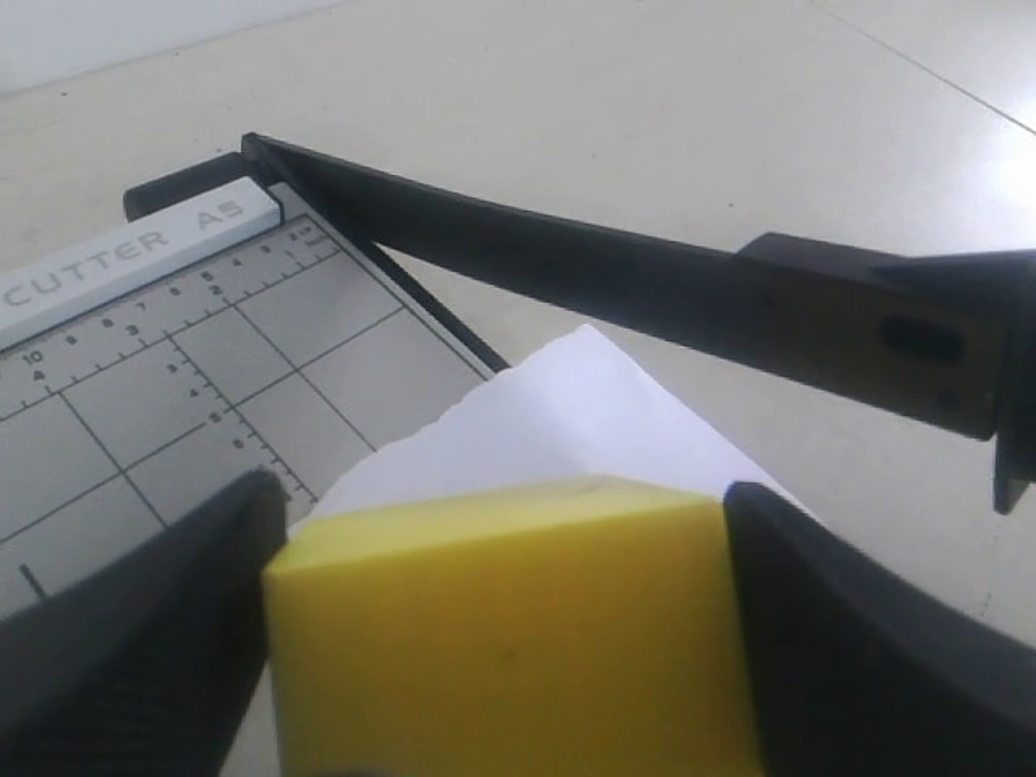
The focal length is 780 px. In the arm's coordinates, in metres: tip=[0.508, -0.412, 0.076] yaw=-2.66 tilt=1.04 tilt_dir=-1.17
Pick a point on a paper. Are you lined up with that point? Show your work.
Paper: at (577, 411)
Going straight down, the gripper lands at: (505, 535)
Offset right in the image ≈ 0.034 m
Offset up in the image ≈ 0.075 m
Image right, in the arm's axes = (cos(yaw), sin(yaw)) = (cos(-2.66), sin(-2.66)) = (-0.886, -0.463)
Image up, in the arm's axes = (-sin(yaw), cos(yaw)) = (0.463, -0.886)
Move = offset right × image right + offset up × image up = 0.034 × (-0.886, -0.463) + 0.075 × (0.463, -0.886) = (0.005, -0.082) m
New position = tip + move = (0.508, -0.412) + (0.005, -0.082) = (0.513, -0.494) m
Distance to move = √(0.005² + (-0.082)²) = 0.082 m
Lined up (within 0.02 m)? 0.082 ≥ 0.02, so no
